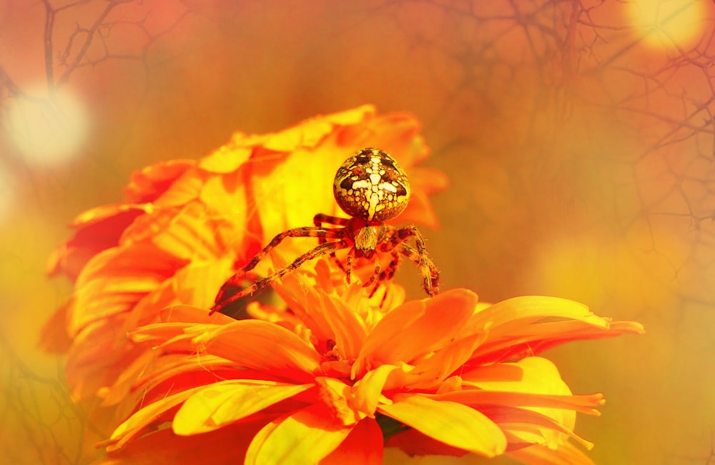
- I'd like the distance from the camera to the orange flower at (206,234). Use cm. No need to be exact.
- Approximately 14 centimeters.
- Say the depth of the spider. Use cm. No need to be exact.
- Maybe 14 centimeters.
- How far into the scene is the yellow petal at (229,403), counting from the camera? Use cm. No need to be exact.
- The camera is 11 centimeters from the yellow petal at (229,403).
